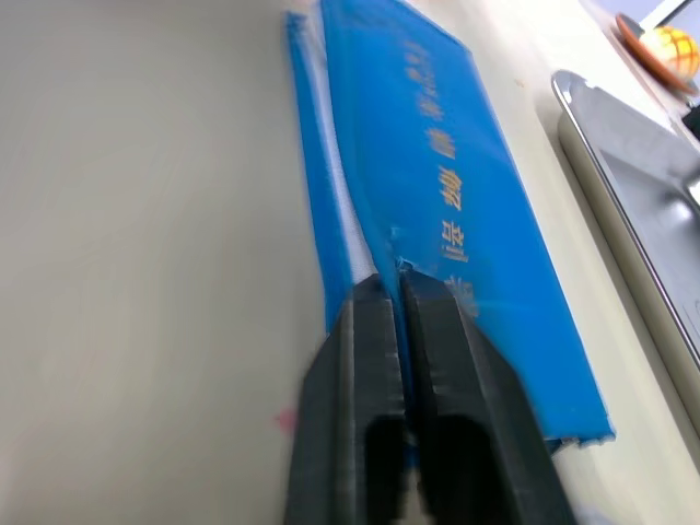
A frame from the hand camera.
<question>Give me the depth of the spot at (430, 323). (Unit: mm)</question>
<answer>73</answer>
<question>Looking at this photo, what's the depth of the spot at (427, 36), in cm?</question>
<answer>18.2</answer>
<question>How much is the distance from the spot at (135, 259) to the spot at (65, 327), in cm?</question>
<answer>1.9</answer>
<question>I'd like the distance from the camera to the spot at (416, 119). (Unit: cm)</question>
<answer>14.5</answer>
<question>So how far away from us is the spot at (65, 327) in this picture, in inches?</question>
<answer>3.1</answer>
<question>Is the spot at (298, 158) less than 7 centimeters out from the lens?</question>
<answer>no</answer>
